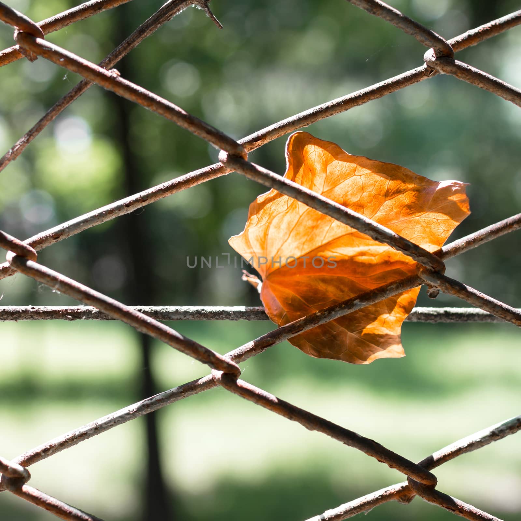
distance from camera to point 21,252?
A. 151mm
B. 78mm
A

What's the range from the camera to the dry orange leaf?
A. 481mm
B. 342mm
C. 174mm
D. 244mm
C

What's the depth of point 306,302 in this frame?
A. 291mm
B. 176mm
B

I want to know how far point 171,312 is from the camera.
A. 702mm
B. 183mm
C. 1377mm
D. 358mm
B

How far into the scene is point 321,176, counting from the camera?
A. 112mm
B. 168mm
B

